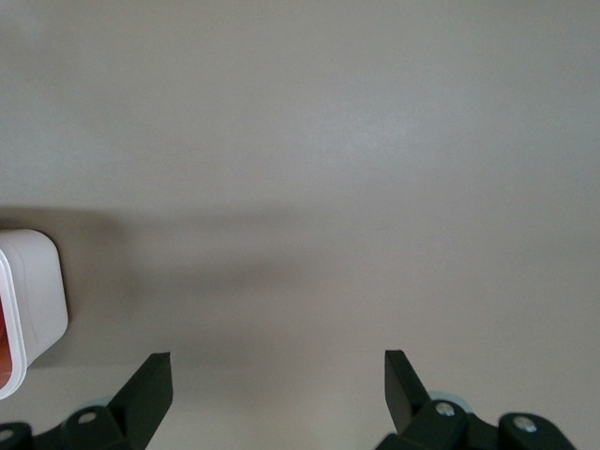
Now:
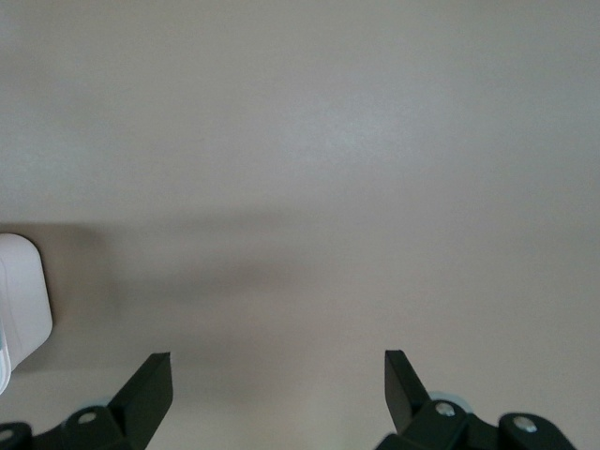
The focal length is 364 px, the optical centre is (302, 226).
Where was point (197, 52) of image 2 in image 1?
[219, 50]
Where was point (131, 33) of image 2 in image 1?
[154, 30]
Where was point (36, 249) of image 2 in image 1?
[53, 245]
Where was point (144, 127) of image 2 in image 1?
[164, 125]
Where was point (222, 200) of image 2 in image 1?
[240, 200]
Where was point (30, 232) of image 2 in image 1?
[49, 227]
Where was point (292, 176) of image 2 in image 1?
[312, 178]
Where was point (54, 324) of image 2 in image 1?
[70, 320]
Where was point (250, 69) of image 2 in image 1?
[272, 68]
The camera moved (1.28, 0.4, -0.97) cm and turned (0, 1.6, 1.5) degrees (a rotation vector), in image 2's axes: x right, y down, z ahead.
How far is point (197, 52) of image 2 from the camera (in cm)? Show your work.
In image 1: (219, 50)
Lens distortion: small
With the camera's turn undone = (219, 50) rotated by (0, -1.6, -1.5) degrees = (204, 51)
Disparity in x = 204 − 197 = 7 px, too small to triangulate
Estimated depth ≈ 55.0 cm
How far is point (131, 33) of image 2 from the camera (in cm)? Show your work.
In image 1: (154, 30)
Lens distortion: small
With the camera's turn undone = (154, 30) rotated by (0, -1.6, -1.5) degrees = (137, 32)
Disparity in x = 137 − 131 = 6 px, too small to triangulate
Estimated depth ≈ 54.4 cm
